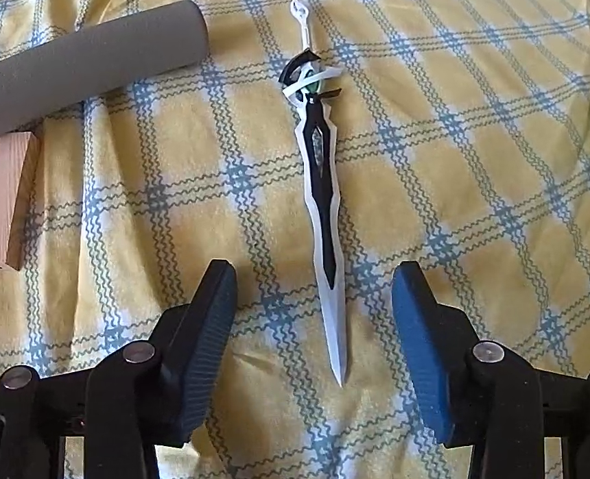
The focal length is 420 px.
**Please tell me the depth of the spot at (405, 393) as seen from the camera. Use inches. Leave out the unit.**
5

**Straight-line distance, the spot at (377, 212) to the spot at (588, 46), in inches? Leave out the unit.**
7

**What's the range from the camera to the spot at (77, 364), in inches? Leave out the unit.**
4

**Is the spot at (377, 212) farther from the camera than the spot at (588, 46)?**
Nope.

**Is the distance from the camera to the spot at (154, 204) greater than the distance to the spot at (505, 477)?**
Yep.

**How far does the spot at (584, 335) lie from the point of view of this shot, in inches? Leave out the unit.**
5

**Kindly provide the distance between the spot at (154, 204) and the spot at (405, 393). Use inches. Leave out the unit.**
4

